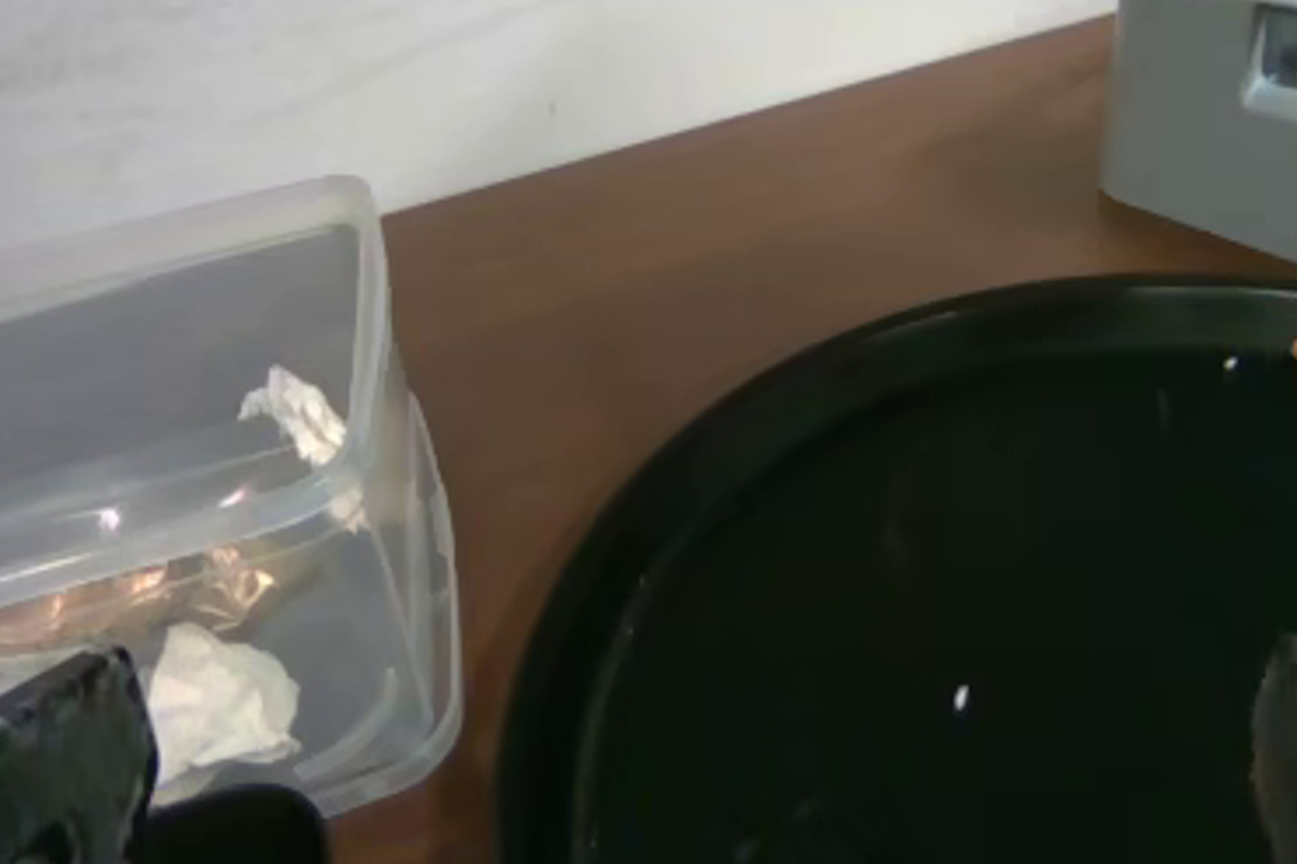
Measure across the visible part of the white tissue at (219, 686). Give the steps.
Real size ~ 3.2 cm
Endpoints: (213, 637), (230, 762)
Size in the image = sqrt((230 - 213)**2 + (762 - 637)**2) = 126 px
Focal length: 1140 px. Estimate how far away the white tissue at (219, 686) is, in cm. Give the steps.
Distance from the camera = focal length * real size / size in the image = 1140 * 3.2 / 126 = 29.0 cm
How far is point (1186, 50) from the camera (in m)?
0.483
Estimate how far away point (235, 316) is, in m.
0.396
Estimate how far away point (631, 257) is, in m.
0.538
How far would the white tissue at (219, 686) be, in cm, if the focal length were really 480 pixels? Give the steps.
Distance from the camera = focal length * real size / size in the image = 480 * 3.2 / 126 = 12.2 cm
